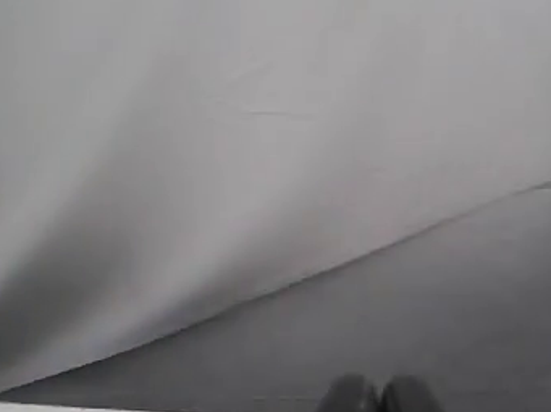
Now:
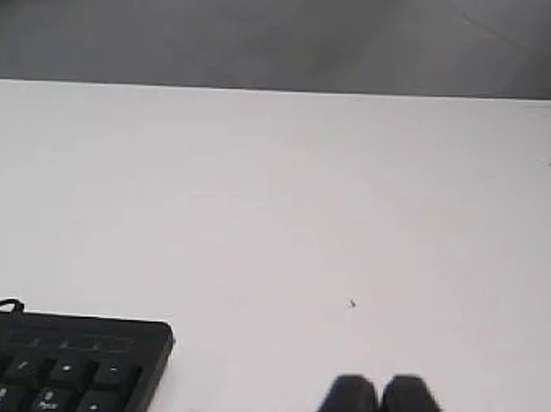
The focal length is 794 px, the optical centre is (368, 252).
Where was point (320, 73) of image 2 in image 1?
out of view
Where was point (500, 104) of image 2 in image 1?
out of view
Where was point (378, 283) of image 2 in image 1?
out of view
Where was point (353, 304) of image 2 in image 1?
out of view
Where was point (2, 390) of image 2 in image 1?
out of view
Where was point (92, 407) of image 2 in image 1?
out of view
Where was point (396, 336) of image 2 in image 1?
out of view
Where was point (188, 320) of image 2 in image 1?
out of view
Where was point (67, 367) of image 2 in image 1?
out of view
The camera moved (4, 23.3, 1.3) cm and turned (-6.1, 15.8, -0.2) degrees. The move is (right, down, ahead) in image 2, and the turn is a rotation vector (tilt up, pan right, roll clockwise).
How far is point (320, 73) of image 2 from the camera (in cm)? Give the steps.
Same point in image 1: out of view, so can't triangulate
Depth by eye ≈ 86.8 cm
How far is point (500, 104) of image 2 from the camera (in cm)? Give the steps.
Same point in image 1: out of view, so can't triangulate
Depth by eye ≈ 66.9 cm
